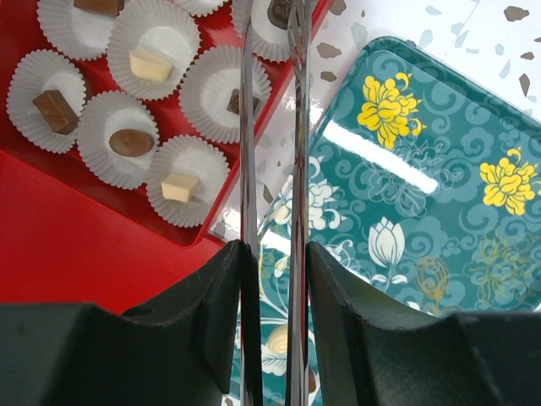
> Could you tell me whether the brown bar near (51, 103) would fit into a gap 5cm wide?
yes
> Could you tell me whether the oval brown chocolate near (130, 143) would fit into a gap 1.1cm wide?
no
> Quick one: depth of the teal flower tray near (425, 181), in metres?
Roughly 0.301m from the viewpoint.
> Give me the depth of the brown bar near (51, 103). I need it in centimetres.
Somewhere near 28.7cm.
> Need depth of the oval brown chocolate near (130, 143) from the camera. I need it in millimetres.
Looks like 286mm.
